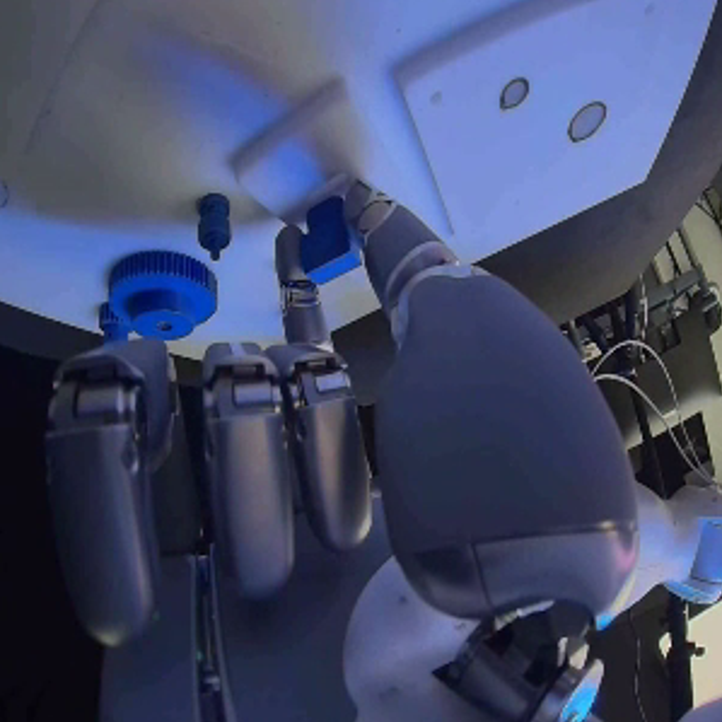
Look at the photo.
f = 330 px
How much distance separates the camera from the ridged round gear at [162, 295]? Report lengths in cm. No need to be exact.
15 centimeters
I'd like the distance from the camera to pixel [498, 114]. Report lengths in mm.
105 millimeters
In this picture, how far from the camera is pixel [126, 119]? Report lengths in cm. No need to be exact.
8 centimeters
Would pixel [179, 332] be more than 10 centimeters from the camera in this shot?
Yes
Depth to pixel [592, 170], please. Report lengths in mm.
147 millimeters
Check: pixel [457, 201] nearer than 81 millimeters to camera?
No
